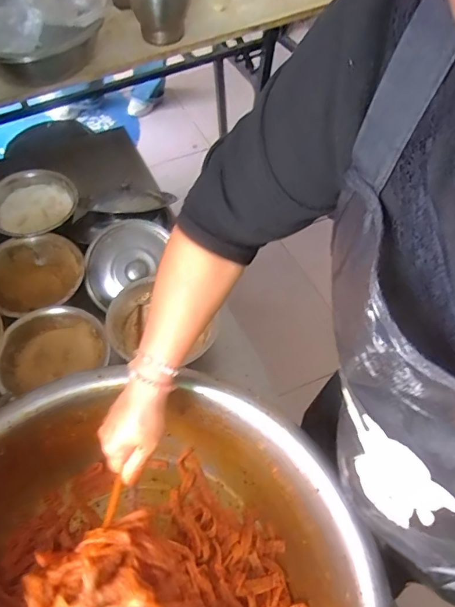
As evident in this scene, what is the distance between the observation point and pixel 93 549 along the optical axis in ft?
1.407

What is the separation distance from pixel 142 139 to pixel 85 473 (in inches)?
79.78

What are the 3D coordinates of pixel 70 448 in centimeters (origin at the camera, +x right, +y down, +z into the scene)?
(-23.5, 21.7, 62.0)

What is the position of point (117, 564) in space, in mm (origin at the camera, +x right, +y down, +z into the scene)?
(-110, 260, 405)

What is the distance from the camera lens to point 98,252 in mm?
808

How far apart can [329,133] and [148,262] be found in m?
0.579

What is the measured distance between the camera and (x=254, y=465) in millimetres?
623

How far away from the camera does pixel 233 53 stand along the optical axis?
4.596 ft

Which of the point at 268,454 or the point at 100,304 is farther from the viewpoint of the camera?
the point at 100,304

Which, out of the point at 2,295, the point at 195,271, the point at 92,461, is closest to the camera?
the point at 195,271

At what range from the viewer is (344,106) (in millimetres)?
249

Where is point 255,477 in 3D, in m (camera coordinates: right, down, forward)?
(0.041, 0.257, 0.630)

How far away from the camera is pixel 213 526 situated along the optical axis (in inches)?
23.95

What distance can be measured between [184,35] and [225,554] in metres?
1.136

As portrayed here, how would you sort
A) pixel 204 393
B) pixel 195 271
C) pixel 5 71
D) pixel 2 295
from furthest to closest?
pixel 5 71 > pixel 2 295 > pixel 204 393 > pixel 195 271

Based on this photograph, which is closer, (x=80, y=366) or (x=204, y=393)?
(x=204, y=393)

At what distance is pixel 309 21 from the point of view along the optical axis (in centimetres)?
138.3

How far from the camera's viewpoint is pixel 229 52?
139.7cm

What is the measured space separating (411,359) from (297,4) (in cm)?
139.3

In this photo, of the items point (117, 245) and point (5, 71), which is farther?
point (5, 71)

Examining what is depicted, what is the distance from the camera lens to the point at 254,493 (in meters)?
0.634

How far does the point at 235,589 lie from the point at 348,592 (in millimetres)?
154

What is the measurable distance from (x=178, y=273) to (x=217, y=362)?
0.344m
